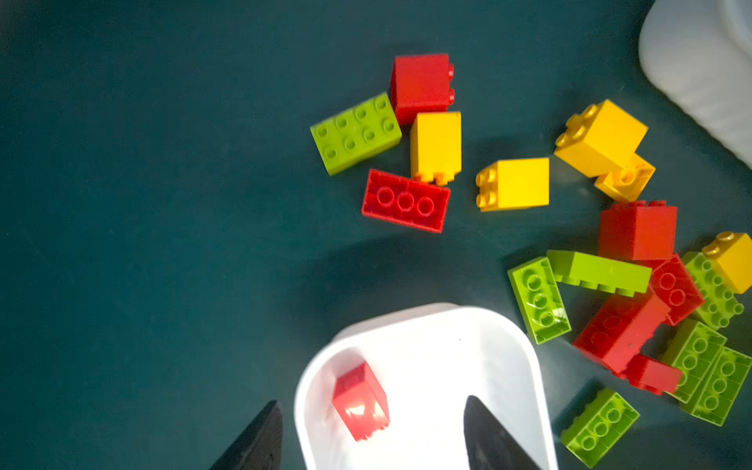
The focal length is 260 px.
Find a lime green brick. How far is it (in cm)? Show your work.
Location: (591, 271)
Edge pixels: (593, 289), (600, 257)
Span in pixels = √((600 − 593)² + (289 − 257)²) = 33 px
Actual span ≈ 2.5 cm
Depth = focal length × actual span / span in pixels = 260 × 2.5 / 33 = 19.7 cm
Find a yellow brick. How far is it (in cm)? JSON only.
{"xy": [599, 142], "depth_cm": 19.7}
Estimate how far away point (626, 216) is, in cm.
21.1
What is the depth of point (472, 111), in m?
0.22
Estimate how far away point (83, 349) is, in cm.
22.8
